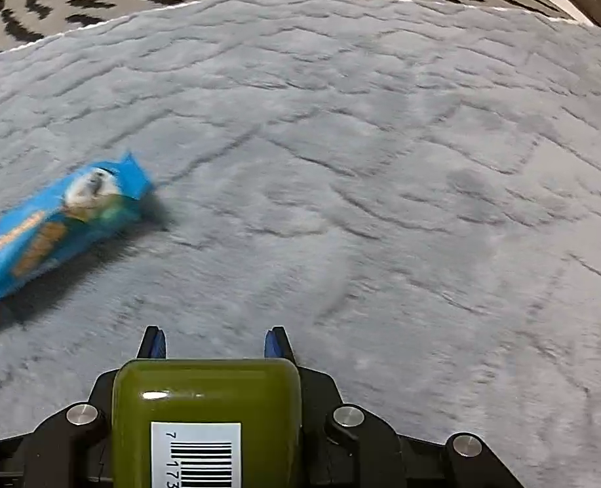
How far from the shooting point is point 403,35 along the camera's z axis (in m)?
0.316

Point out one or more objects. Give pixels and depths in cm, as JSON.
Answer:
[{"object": "green bottle", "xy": [206, 467], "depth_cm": 6.3}, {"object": "blue wrapper", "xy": [61, 231], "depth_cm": 14.2}, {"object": "wide bed", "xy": [343, 152], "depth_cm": 20.6}]

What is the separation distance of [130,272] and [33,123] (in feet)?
0.569

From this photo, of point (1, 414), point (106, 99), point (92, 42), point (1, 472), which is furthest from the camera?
point (92, 42)

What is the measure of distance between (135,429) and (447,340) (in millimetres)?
114

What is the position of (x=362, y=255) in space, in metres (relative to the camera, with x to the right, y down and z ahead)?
(0.025, 0.004, 0.164)

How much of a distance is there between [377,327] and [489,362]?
0.046m

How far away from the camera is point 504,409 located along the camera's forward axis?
12.4cm

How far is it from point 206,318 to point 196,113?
0.447ft

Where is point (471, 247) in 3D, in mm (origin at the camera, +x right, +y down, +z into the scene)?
(77, 2, 170)

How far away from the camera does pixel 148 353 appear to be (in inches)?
3.96

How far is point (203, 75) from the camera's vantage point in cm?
25.7

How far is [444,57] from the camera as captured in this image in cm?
29.2

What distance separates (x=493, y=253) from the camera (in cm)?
16.8

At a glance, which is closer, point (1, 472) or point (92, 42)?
point (1, 472)

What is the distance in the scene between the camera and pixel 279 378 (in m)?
0.073

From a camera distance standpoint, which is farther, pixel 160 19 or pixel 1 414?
pixel 160 19

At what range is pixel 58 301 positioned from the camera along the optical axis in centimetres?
14.4
